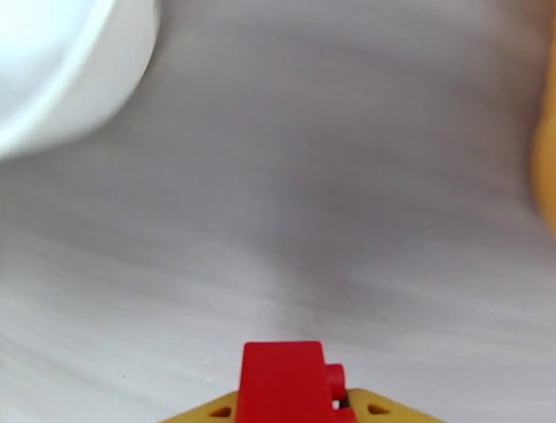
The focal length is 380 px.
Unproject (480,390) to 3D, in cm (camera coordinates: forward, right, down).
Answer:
(14.9, 9.7, 8.7)

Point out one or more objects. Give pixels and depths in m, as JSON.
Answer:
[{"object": "red lego", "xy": [282, 392], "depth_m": 0.066}]

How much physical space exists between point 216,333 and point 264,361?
81 mm

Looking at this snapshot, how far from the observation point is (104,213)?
0.486 ft

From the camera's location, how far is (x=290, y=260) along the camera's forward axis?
14.7cm

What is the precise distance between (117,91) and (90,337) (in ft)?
0.359

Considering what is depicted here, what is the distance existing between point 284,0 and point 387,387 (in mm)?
170

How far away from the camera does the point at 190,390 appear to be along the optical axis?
0.154 metres

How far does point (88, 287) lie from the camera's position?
15.2 cm

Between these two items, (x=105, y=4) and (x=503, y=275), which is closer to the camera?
(x=105, y=4)

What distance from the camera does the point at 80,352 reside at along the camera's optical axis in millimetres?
155

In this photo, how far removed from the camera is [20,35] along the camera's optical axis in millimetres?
139

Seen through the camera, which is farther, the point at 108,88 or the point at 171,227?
the point at 171,227

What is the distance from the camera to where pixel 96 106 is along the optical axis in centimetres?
12.0

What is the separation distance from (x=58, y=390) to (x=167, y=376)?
0.073 meters

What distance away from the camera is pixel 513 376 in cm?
14.8

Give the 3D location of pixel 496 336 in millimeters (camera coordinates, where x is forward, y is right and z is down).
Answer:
(146, 100, 58)

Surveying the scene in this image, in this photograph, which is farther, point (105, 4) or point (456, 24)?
point (456, 24)
